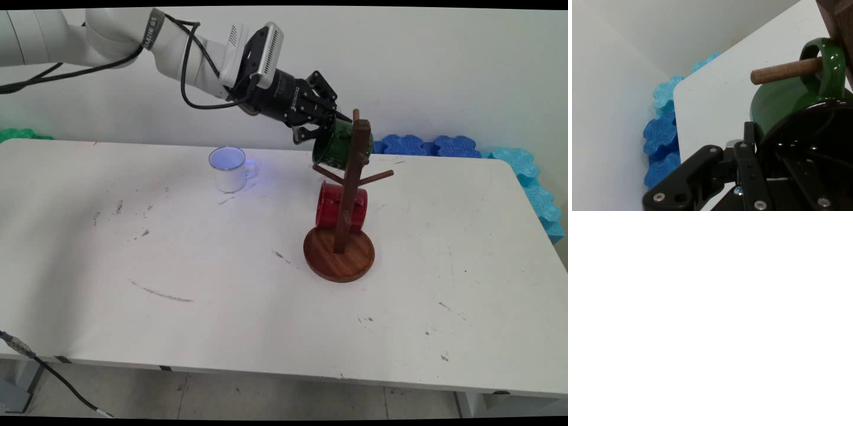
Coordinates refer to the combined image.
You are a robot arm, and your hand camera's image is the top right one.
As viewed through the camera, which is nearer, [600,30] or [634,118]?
[634,118]

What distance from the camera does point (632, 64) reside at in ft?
3.272

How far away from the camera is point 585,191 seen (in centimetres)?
53.8

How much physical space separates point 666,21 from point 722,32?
0.751 ft

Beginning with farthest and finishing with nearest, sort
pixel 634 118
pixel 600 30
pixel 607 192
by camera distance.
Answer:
pixel 600 30
pixel 634 118
pixel 607 192

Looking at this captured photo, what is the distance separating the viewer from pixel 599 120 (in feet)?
2.246

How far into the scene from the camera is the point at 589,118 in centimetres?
65.9

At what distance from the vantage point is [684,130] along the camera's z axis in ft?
2.108

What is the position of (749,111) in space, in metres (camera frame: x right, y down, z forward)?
(0.077, 0.013, 0.560)

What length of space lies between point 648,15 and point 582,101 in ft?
1.591

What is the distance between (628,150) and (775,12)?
2.522 ft

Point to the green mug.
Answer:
(782,103)

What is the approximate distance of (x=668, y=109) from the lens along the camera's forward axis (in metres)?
0.818

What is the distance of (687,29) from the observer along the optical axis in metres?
1.070

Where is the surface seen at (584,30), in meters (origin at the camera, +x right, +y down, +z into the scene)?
(-0.406, -0.234, 0.846)

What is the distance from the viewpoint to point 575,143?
22.88 inches

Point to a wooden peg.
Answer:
(782, 72)

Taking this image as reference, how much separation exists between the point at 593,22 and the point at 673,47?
0.319 metres

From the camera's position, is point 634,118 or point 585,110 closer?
point 585,110
